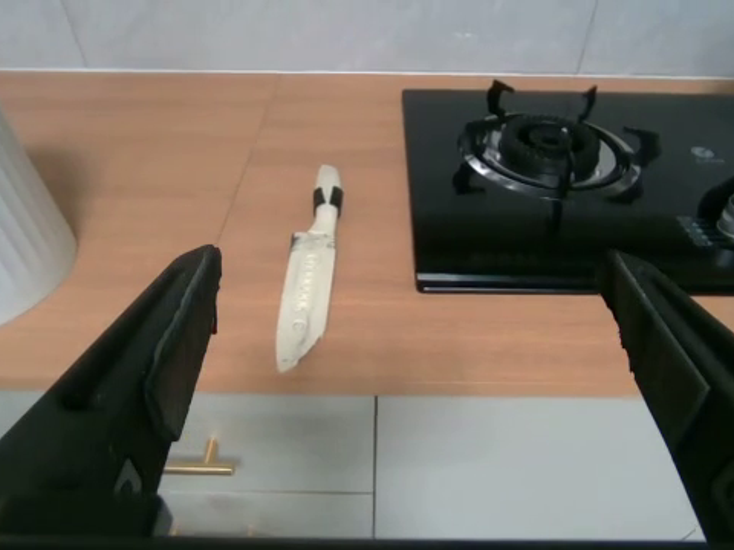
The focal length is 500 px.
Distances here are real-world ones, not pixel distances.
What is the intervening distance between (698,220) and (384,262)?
32.3cm

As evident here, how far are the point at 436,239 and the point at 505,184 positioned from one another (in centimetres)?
12.2

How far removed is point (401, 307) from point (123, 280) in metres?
0.244

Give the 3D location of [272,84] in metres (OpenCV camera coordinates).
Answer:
(-0.139, -0.284, 0.740)

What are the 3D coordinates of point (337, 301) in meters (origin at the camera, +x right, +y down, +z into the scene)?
(-0.024, 0.022, 0.415)

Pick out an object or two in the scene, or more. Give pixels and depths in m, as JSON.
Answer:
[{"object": "knife", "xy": [308, 286], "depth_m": 0.411}]

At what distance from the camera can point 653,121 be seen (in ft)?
2.116

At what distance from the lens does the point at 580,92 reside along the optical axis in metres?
0.699

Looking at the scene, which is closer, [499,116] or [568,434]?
[568,434]

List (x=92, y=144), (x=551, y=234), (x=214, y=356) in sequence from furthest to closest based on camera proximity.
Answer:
1. (x=92, y=144)
2. (x=551, y=234)
3. (x=214, y=356)

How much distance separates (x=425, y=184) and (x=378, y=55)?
13.08 inches

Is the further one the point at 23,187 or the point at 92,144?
the point at 92,144

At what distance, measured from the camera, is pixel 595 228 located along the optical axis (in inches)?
18.85

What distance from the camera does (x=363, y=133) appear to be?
626 millimetres

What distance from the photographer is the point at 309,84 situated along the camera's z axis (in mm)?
740

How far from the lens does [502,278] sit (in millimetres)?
429

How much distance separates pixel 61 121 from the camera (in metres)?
0.665

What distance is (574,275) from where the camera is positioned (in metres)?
0.432
